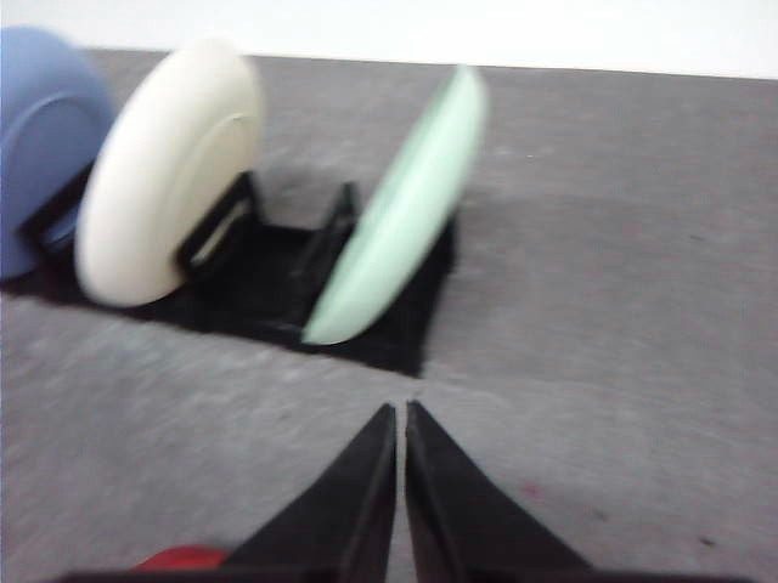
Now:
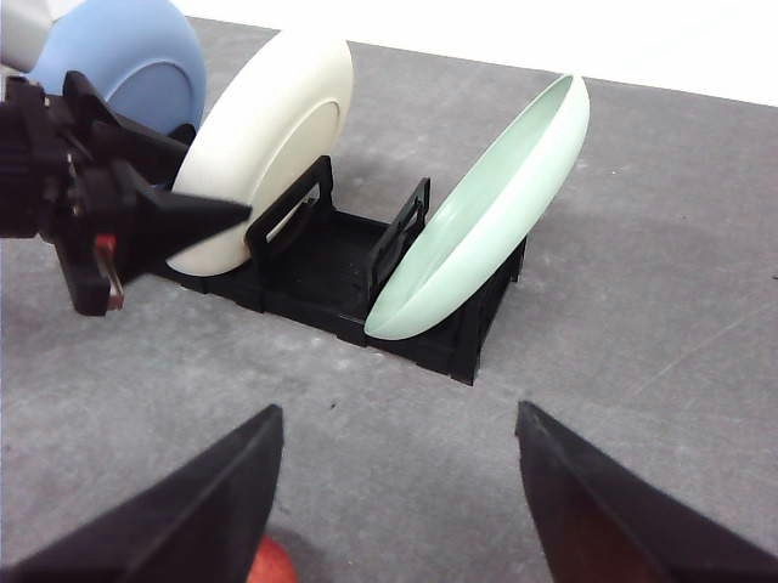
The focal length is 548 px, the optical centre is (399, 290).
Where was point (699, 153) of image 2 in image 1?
[614, 128]
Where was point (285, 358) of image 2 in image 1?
[232, 377]
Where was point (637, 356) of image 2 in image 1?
[573, 328]
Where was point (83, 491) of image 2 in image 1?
[39, 538]
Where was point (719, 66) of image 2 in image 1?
[624, 42]
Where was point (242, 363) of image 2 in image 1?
[189, 388]
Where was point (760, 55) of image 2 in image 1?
[661, 27]
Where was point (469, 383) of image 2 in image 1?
[417, 376]
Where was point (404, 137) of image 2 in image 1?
[332, 143]
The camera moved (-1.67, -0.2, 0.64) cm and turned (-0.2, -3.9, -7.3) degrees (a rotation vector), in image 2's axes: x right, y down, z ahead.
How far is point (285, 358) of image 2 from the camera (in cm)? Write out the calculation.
In image 1: (232, 377)
Lens distortion: small
Corrected for the turn = (232, 377) rotated by (0.2, 3.9, 7.3) degrees = (263, 354)
Disparity in x = 263 - 285 = -22 px
Pixels from centre = 263 - 399 = -136 px
Depth = (focal length * move right - pixels from centre * move ahead) / disparity = (548 * (-1.67) - (-136) * 0.64) / (-22) = (-915.16 - (-87.04)) / (-22) = -828.12 / (-22) = 37.6 cm
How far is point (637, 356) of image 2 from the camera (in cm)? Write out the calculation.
In image 1: (573, 328)
Lens distortion: small
Corrected for the turn = (573, 328) rotated by (0.2, 3.9, 7.3) degrees = (609, 352)
Disparity in x = 609 - 637 = -28 px
Pixels from centre = 609 - 399 = 210 px
Depth = (focal length * move right - pixels from centre * move ahead) / disparity = (548 * (-1.67) - 210 * 0.64) / (-28) = (-915.16 - 134.4) / (-28) = -1049.56 / (-28) = 37.5 cm
